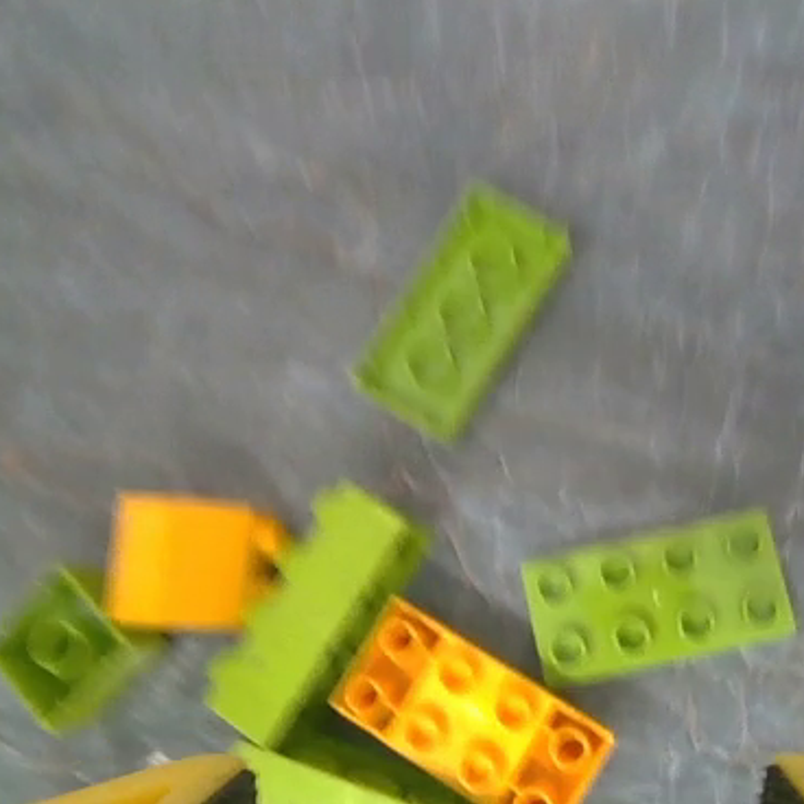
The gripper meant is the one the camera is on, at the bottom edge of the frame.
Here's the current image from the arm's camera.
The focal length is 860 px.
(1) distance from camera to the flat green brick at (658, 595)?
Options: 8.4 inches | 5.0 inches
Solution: 8.4 inches
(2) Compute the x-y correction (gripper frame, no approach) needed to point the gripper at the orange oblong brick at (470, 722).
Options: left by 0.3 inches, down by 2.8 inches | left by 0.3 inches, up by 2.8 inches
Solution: left by 0.3 inches, down by 2.8 inches
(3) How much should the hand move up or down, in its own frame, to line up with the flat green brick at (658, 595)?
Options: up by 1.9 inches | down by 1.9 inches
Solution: down by 1.9 inches
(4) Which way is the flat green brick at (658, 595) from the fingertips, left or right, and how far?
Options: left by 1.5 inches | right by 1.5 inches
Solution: right by 1.5 inches
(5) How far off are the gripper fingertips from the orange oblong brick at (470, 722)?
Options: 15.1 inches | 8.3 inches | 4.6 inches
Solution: 4.6 inches
